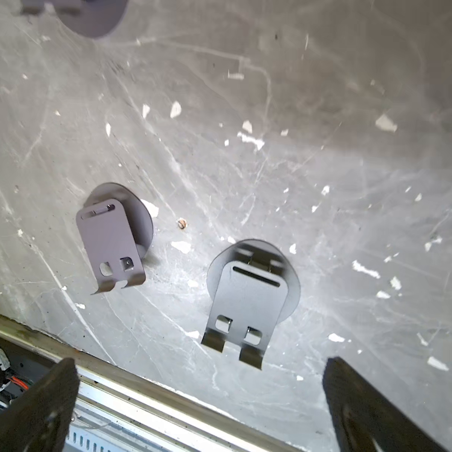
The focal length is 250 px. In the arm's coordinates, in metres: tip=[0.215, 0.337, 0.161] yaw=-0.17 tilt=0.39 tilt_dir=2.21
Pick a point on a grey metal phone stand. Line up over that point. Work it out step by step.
Grey metal phone stand: at (252, 280)
Going straight down, the gripper lands at: (244, 252)
Offset right in the picture ≈ 0.010 m
Offset up in the picture ≈ -0.016 m
Picture right, in the arm's axes = (cos(yaw), sin(yaw)) = (cos(-0.17), sin(-0.17)) = (0.986, -0.169)
Picture up, in the arm's axes = (-sin(yaw), cos(yaw)) = (0.169, 0.986)
Move = offset right * picture right + offset up * picture up = 0.010 * (0.986, -0.169) + (-0.016) * (0.169, 0.986) = (0.007, -0.017) m
Goal = tip + move = (0.215, 0.337) + (0.007, -0.017) = (0.222, 0.320) m
Distance to move = sqrt(0.007^2 + (-0.017)^2) = 0.018 m
Lined up to begin with (within 0.02 m)? 0.018 < 0.02, so yes
